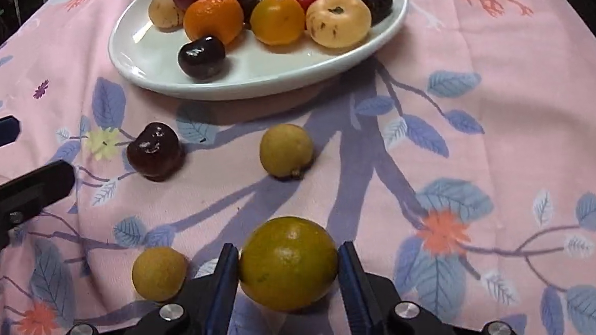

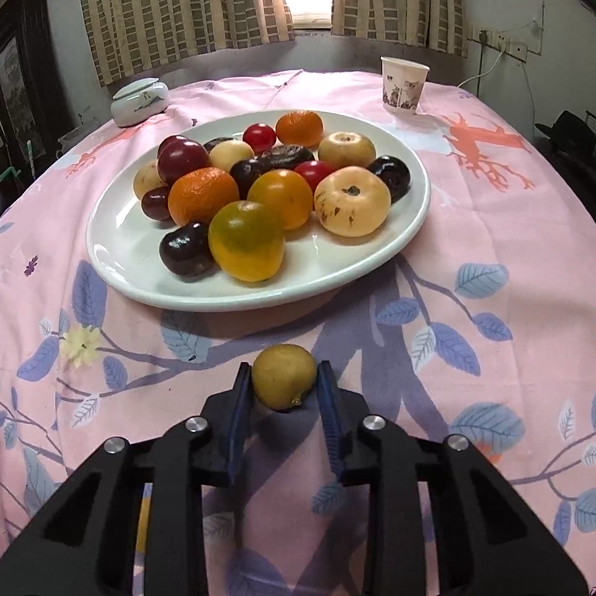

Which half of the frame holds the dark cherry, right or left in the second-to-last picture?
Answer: left
